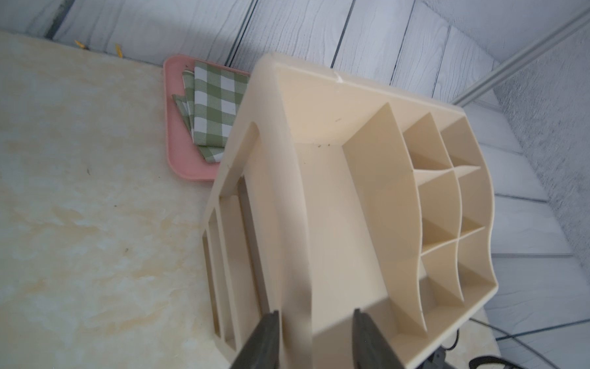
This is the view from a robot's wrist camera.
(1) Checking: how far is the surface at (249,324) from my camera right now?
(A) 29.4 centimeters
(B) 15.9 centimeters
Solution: (B) 15.9 centimeters
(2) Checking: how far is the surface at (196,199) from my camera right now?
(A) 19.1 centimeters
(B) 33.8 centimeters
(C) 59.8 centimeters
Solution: (B) 33.8 centimeters
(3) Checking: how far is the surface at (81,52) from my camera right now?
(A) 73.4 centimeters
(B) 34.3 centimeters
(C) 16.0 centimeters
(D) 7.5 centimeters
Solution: (B) 34.3 centimeters
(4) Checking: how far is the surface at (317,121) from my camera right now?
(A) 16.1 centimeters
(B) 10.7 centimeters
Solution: (A) 16.1 centimeters
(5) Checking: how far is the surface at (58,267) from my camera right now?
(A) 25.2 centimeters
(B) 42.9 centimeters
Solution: (A) 25.2 centimeters
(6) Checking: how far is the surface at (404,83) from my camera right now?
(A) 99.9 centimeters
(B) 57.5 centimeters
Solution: (B) 57.5 centimeters
